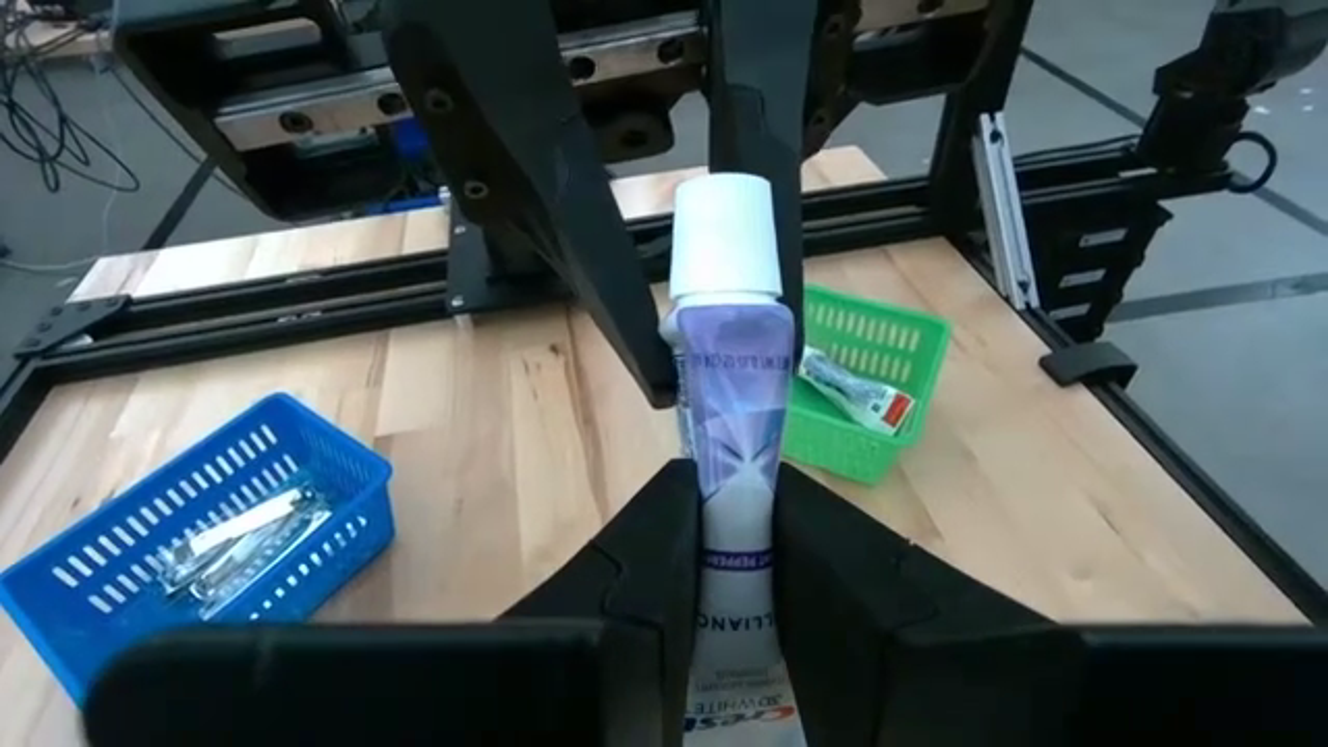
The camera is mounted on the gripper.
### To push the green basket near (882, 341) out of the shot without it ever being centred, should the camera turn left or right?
left

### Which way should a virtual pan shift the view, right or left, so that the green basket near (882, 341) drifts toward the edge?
left

